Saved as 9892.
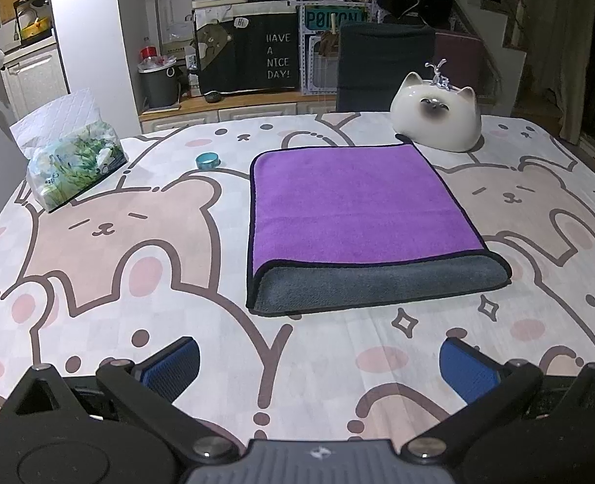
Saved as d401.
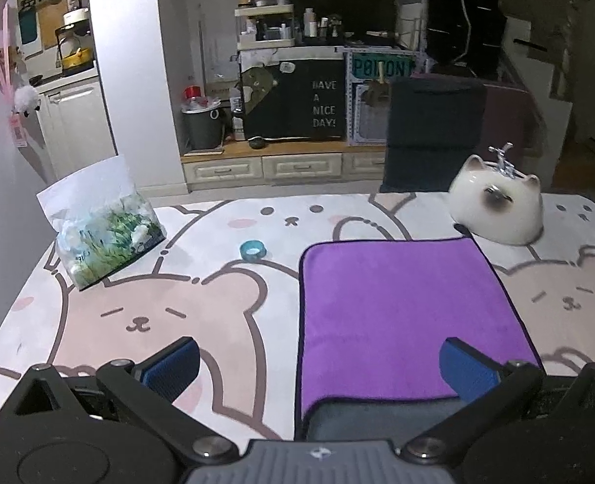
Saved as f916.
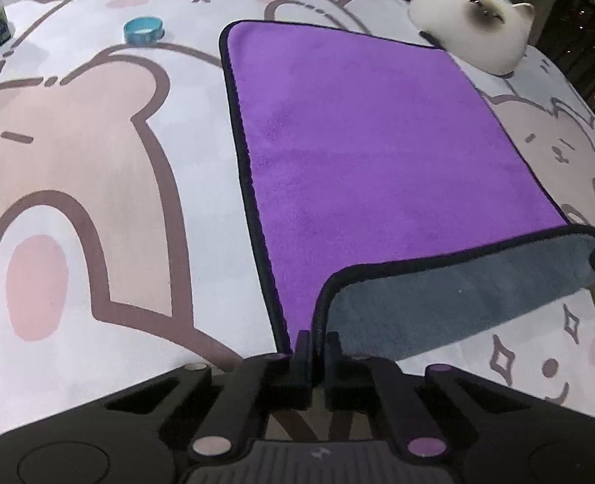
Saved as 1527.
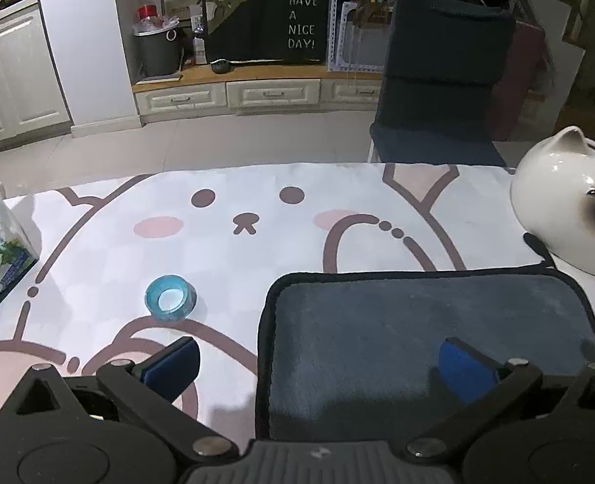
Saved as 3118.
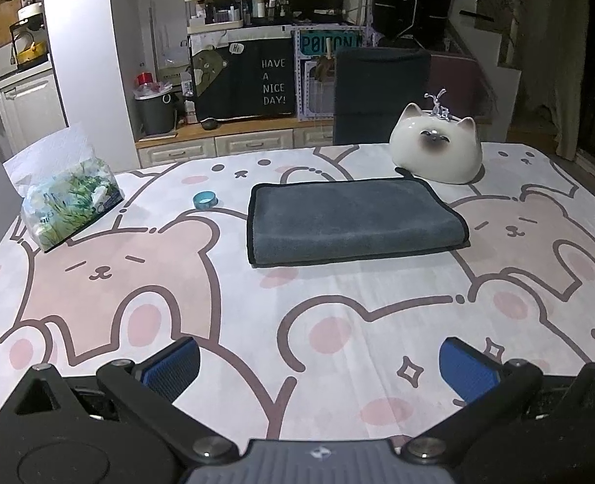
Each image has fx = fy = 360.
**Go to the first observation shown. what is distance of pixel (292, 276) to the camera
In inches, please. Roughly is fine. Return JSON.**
{"result_in": 15}

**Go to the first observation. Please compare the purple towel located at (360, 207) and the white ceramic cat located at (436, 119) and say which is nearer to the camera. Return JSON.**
{"result": "purple towel"}

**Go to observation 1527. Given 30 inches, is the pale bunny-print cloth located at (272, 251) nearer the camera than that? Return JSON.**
{"result": true}

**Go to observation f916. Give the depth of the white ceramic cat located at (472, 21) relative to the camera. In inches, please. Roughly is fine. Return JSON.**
{"result_in": 14}

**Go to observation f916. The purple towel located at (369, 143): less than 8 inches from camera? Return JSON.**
{"result": false}

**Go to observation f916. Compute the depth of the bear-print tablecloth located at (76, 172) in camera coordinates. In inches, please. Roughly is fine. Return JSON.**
{"result_in": 8}

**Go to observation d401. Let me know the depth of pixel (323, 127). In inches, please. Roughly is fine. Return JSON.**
{"result_in": 83}

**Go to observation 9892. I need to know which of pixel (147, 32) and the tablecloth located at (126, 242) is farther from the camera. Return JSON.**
{"result": "pixel (147, 32)"}

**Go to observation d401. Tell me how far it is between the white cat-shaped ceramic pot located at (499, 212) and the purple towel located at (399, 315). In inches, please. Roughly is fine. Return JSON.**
{"result_in": 10}

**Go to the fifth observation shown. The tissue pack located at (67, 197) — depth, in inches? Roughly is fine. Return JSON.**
{"result_in": 20}

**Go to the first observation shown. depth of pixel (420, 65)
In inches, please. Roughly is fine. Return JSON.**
{"result_in": 48}

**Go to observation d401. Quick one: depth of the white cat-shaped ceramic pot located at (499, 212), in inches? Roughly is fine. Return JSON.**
{"result_in": 20}

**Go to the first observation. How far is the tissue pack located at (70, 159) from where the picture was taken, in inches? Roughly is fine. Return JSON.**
{"result_in": 20}

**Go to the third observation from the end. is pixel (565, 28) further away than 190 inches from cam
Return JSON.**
{"result": false}

